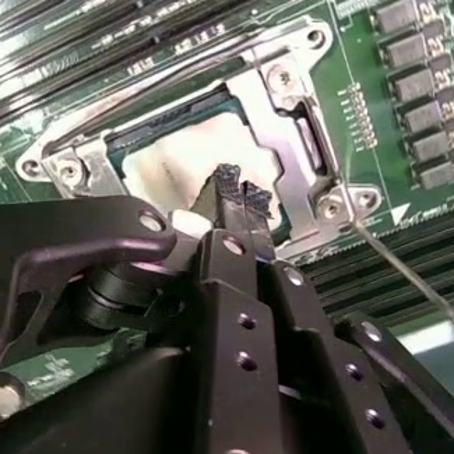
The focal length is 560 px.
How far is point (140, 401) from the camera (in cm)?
7.5
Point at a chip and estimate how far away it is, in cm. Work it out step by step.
Pixel: (398, 14)
Edge pixels: (376, 23), (416, 8)
Apparent size = sqrt((416 - 376)^2 + (23 - 8)^2) = 43 px
True size ≈ 1.1 cm
Distance from the camera = focal length * true size / apparent size = 560 * 1.1 / 43 = 14.3 cm
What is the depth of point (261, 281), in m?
0.122
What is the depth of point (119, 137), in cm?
16.6
